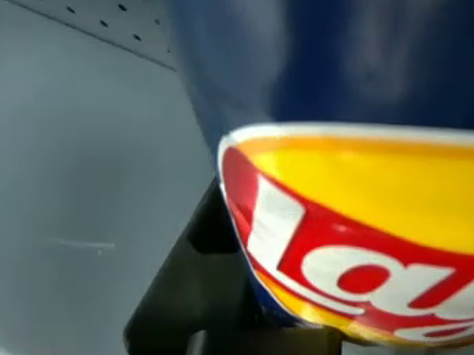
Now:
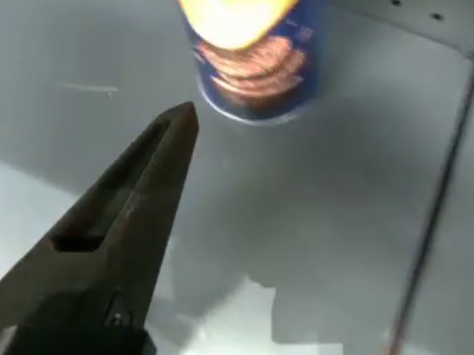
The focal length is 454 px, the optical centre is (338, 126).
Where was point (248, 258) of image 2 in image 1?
out of view
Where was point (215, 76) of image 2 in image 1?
hidden
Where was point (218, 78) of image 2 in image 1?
hidden
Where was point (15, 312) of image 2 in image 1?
on the gripper
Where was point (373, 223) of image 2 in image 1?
out of view
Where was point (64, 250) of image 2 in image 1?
on the gripper
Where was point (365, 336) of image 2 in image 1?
out of view
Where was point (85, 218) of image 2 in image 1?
on the gripper
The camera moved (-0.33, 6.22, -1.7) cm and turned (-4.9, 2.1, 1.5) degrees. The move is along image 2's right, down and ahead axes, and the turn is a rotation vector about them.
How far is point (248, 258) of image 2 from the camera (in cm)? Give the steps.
Same point in image 1: out of view, so can't triangulate
Depth by eye ~ 22.4 cm
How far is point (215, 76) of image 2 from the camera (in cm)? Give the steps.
Same point in image 1: hidden, so can't triangulate
Depth by eye ~ 22.1 cm
